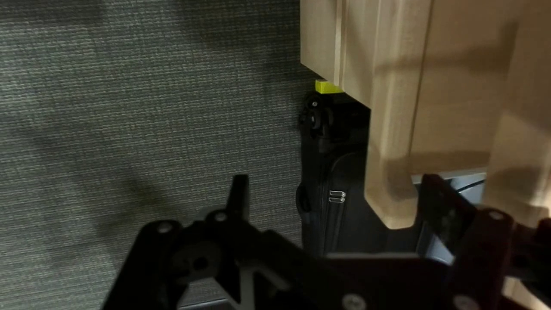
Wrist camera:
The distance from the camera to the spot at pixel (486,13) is 6.5 inches.
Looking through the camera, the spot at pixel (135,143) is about 34.3 inches away.
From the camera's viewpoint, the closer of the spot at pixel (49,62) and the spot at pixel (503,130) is the spot at pixel (503,130).
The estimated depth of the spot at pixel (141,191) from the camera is 36.7 inches.
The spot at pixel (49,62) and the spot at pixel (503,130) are 36.1 inches apart.
